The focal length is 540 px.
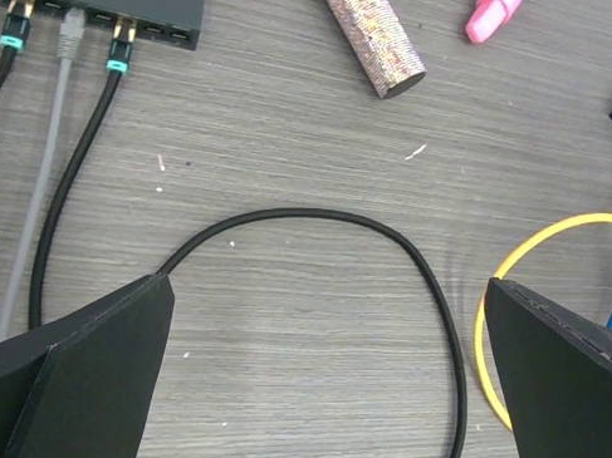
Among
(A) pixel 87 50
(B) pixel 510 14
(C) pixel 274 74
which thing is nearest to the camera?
(A) pixel 87 50

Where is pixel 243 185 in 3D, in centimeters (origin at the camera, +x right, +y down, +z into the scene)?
(-4.1, -2.9, 36.0)

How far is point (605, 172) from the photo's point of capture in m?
0.472

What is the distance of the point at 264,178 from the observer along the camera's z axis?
36.6 centimetres

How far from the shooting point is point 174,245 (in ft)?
1.101

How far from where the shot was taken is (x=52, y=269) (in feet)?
1.022

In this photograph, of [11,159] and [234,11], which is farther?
[234,11]

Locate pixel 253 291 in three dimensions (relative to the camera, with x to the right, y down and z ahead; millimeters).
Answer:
(-33, 39, 344)

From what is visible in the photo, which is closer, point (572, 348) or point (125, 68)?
point (572, 348)

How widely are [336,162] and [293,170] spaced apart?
33 millimetres

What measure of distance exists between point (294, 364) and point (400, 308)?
8.5 cm

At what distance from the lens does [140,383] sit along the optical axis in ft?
0.422

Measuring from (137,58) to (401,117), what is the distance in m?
0.194

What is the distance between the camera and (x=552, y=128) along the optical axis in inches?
18.27

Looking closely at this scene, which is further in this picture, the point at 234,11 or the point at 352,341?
the point at 234,11

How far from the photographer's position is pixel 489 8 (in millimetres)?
440

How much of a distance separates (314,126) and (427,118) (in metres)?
0.097

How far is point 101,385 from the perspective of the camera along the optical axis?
0.108 meters

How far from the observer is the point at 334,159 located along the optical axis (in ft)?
1.269

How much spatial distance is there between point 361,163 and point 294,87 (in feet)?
0.240

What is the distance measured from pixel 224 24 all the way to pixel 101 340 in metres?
0.325

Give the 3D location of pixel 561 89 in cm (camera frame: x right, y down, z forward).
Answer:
(23.4, -12.8, 48.1)

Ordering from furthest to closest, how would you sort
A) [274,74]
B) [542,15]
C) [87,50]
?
[542,15]
[274,74]
[87,50]
